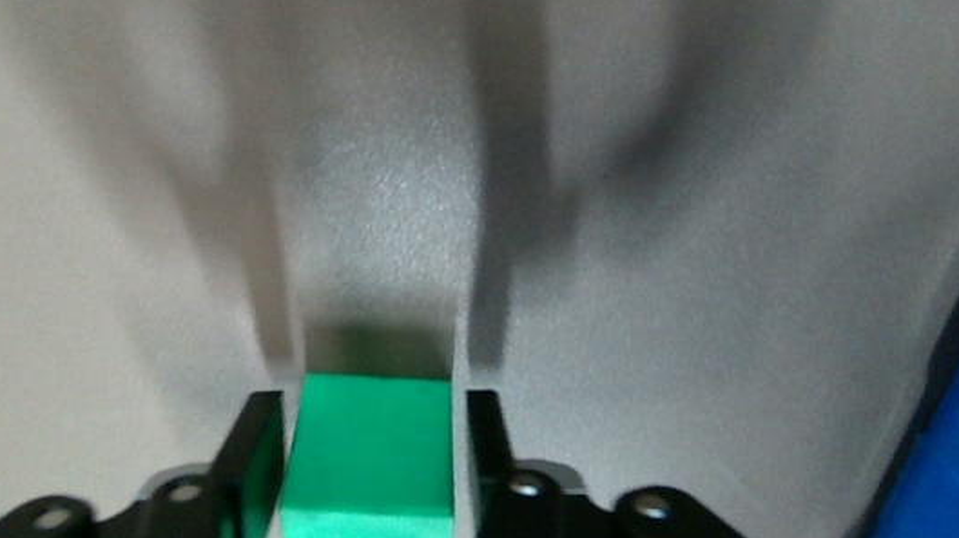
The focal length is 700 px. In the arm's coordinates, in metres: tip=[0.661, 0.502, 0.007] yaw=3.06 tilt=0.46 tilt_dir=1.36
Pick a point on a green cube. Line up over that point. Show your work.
Green cube: pixel (368, 502)
Where the gripper would land: (373, 424)
Gap right in the picture ≈ 0.002 m
Gap up in the picture ≈ 0.009 m (measured parallel to the ground, though from here the point appears below the landing spot)
Picture right, in the arm's axes = (cos(yaw), sin(yaw)) = (cos(3.06), sin(3.06)) = (-0.997, 0.082)
Picture up, in the arm's axes = (-sin(yaw), cos(yaw)) = (-0.082, -0.997)
Move = gap right * picture right + gap up * picture up = 0.002 * (-0.997, 0.082) + 0.009 * (-0.082, -0.997) = (-0.003, -0.009) m
Goal = tip + move = (0.661, 0.502) + (-0.003, -0.009) = (0.658, 0.493) m
Length of the move = sqrt((-0.003)^2 + (-0.009)^2) = 0.009 m
Already lined up (within 0.02 m)? 0.009 < 0.02, so yes
